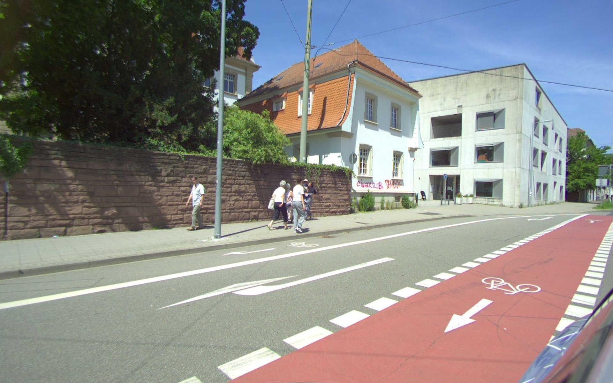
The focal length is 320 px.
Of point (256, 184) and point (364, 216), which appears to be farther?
point (364, 216)

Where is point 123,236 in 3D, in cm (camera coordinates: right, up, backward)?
(-475, -125, -842)

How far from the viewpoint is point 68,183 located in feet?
27.2

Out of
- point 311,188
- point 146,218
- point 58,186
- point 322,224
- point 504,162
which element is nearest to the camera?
point 58,186

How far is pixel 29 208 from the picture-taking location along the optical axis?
25.6 feet

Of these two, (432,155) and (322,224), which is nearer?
(322,224)

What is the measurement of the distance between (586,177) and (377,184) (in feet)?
165

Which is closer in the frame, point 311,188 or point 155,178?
point 155,178

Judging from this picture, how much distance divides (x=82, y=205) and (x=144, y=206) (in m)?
1.57

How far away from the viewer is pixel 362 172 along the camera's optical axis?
63.1 ft

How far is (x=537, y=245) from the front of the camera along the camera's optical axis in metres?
8.86

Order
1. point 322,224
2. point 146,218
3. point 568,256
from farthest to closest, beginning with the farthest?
point 322,224
point 146,218
point 568,256

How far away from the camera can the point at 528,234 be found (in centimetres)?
1130

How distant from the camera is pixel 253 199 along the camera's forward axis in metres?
12.4

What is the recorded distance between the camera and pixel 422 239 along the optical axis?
9830 millimetres

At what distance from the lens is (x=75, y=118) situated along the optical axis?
1077 centimetres

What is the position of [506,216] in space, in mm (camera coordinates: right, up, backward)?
(12241, -1672, -18991)

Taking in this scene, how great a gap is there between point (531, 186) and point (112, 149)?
124ft

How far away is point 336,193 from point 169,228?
8431 millimetres

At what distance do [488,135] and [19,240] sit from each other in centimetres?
3677

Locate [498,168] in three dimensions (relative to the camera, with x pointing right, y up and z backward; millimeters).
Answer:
(19874, 1900, -32089)

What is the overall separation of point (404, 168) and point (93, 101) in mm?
18528

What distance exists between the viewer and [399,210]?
1945 cm
